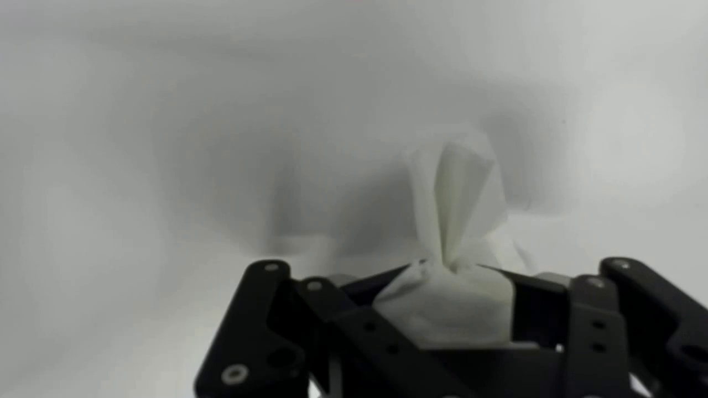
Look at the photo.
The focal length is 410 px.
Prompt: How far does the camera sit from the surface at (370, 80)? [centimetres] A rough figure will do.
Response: 16 cm

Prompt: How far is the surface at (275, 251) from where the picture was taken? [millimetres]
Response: 169 mm

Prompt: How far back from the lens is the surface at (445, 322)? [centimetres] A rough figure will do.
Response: 9 cm

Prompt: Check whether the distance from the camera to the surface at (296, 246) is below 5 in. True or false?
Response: false

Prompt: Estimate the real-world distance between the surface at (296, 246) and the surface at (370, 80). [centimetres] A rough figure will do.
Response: 7 cm

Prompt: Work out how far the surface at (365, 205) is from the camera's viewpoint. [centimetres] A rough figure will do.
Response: 17 cm

